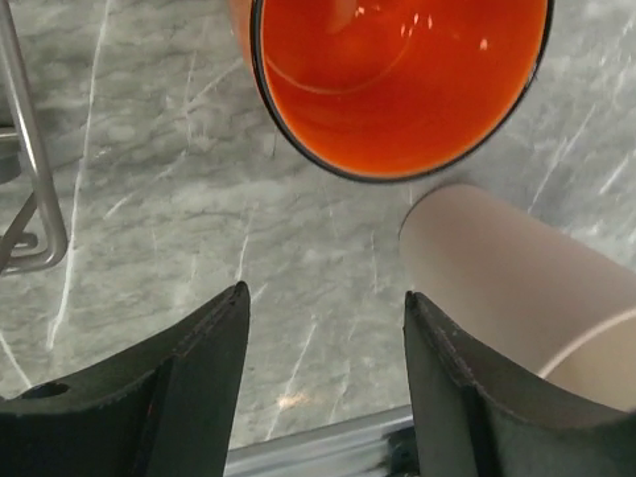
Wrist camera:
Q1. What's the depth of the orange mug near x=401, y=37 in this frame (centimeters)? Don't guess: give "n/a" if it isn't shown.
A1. 21.5 cm

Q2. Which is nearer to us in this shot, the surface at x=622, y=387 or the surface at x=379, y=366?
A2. The surface at x=622, y=387

